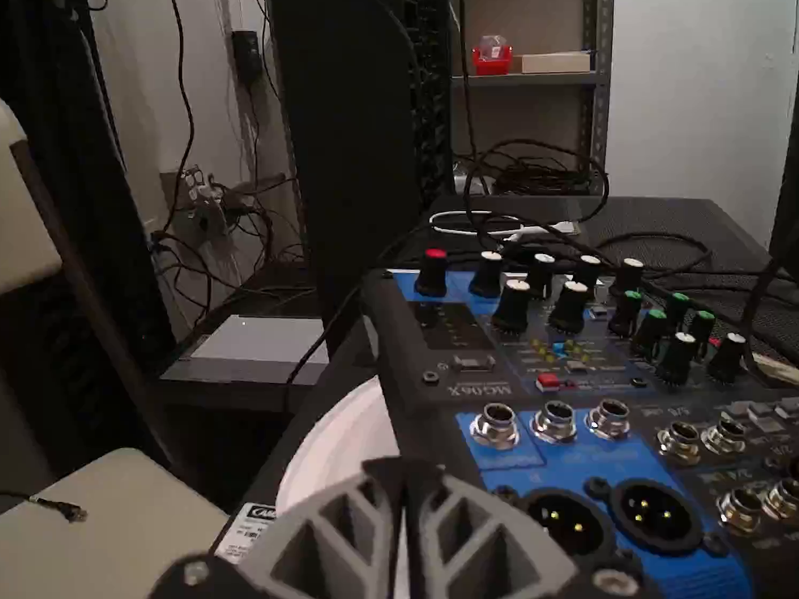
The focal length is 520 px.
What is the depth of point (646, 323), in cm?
18.4
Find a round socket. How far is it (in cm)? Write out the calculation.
Position in the image: (654, 517)
Opposite edges: (609, 499), (701, 537)
Size in the image = √((701 − 609)² + (537 − 499)²) = 100 px
True size ≈ 2.1 cm
Depth = focal length × true size ÷ size in the image = 520 × 2.1 ÷ 100 = 10.9 cm
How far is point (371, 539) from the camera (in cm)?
9.1
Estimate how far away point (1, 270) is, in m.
0.493
